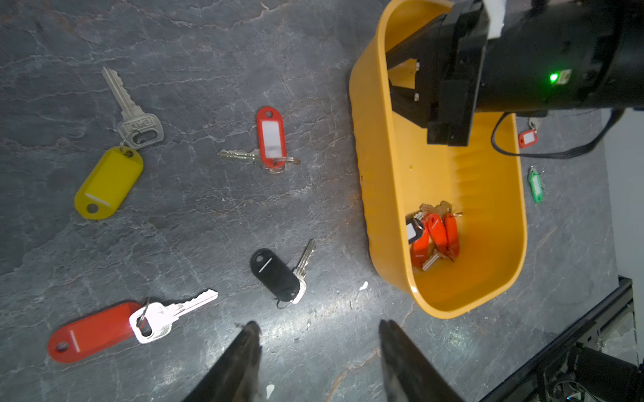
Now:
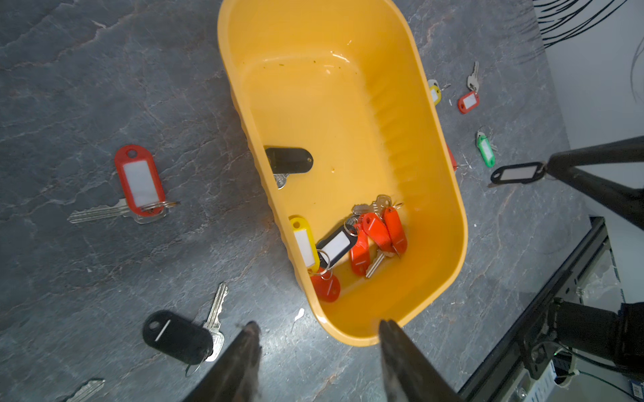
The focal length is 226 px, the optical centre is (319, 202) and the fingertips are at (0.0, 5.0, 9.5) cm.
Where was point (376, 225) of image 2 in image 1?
[438, 226]
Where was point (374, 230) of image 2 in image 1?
[436, 230]
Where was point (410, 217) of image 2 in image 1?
[466, 227]
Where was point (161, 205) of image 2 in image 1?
[285, 160]
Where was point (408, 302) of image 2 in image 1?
[455, 301]
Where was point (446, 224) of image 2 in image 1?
[505, 240]
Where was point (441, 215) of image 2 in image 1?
[502, 231]
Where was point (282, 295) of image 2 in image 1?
[354, 265]
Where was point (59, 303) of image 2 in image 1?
[199, 220]
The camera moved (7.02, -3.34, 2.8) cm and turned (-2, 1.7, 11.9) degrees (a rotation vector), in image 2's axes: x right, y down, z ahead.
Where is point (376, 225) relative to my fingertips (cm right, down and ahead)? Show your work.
Same point in image 1: (438, 226)
Lens distortion: small
With the camera's turn undone = (438, 226) rotated by (2, -1.7, -11.9) degrees = (431, 194)
Disparity in x = 431 - 376 = 55 px
Pixels from centre = 431 - 319 = 112 px
Depth = (focal length · move right - pixels from centre · move ahead) / disparity = (226 · 7.02 - 112 · 2.8) / 55 = (1586.52 - 313.6) / 55 = 1272.92 / 55 = 23.1 cm
Right of the camera ≈ 5.8 cm
Down from the camera ≈ 2.2 cm
From the fingertips = (right, down, depth) - fingertips = (5.8, 2.2, 23.1) - (0.0, 5.0, 9.5) = (5.8, -2.8, 13.6) cm
Between the fingers? no
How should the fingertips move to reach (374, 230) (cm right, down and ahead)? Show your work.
Same point in image 1: (436, 230)
Lens distortion: small
With the camera's turn undone = (436, 230) rotated by (2, -1.7, -11.9) degrees = (430, 198)
Disparity in x = 430 - 374 = 56 px
Pixels from centre = 430 - 319 = 111 px
Depth = (focal length · move right - pixels from centre · move ahead) / disparity = (226 · 7.02 - 111 · 2.8) / 56 = (1586.52 - 310.8) / 56 = 1275.72 / 56 = 22.8 cm
Right of the camera ≈ 5.6 cm
Down from the camera ≈ 2.6 cm
From the fingertips = (right, down, depth) - fingertips = (5.6, 2.6, 22.8) - (0.0, 5.0, 9.5) = (5.6, -2.4, 13.3) cm
Between the fingers? no
